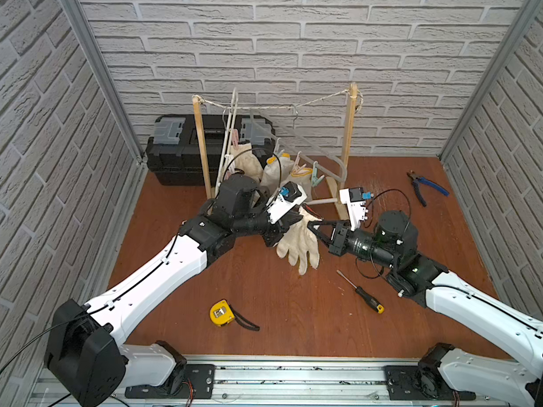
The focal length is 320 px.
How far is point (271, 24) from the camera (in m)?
0.89
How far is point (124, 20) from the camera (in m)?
0.89
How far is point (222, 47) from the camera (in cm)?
94.6
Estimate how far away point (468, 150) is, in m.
1.12
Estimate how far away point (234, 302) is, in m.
0.88
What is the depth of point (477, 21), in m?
0.89
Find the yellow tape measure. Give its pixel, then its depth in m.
(221, 312), 0.832 m
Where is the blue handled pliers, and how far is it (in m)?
(417, 180), 1.147 m
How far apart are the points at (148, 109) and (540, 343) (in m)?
1.16
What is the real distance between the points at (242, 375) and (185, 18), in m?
0.94
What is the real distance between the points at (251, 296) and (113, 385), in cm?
47.2
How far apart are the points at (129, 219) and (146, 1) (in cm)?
64.3
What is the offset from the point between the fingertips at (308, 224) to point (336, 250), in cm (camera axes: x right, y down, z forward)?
4.9, 4.3, -8.3
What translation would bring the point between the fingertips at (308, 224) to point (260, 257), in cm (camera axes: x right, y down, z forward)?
-12.2, 12.5, 22.3
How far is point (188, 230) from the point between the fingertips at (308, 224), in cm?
29.2
